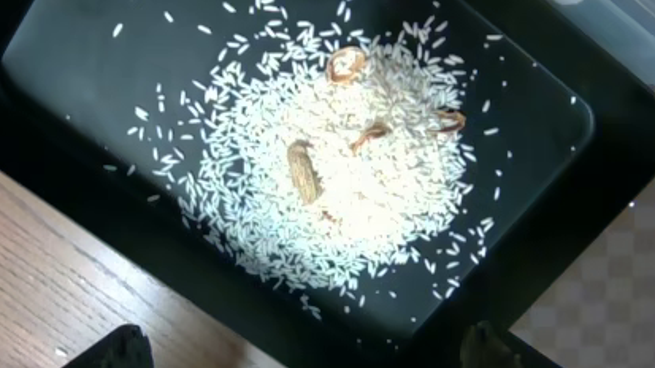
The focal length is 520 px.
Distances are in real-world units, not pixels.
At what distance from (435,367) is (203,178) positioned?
145 millimetres

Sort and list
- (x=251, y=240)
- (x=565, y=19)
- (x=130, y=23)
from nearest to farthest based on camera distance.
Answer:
1. (x=565, y=19)
2. (x=130, y=23)
3. (x=251, y=240)

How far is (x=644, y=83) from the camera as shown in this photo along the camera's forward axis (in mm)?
204

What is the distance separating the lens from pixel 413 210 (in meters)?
0.254

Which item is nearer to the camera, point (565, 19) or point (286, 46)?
point (565, 19)

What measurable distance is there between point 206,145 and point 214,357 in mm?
119

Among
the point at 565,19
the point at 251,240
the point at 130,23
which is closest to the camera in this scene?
the point at 565,19

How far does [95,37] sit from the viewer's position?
233 millimetres

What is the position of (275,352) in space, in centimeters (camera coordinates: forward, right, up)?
(23.4, -2.4, -7.6)

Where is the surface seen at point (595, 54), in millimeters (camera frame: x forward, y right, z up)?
(206, 105, 51)

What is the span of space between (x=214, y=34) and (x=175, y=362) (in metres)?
0.177

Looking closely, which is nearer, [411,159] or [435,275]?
[411,159]

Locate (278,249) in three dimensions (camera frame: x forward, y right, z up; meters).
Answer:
(0.260, -0.025, -0.033)

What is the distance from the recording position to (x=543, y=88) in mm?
241

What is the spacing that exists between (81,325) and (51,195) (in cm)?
9.5

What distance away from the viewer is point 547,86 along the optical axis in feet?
0.790

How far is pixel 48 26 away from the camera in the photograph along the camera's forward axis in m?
0.232

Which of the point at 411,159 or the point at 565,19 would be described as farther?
the point at 411,159

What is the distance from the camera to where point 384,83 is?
0.237 m

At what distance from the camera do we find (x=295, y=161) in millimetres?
243

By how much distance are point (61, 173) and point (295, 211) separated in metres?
0.112

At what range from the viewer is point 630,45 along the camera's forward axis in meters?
0.186

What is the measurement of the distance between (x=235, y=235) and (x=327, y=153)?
0.063m
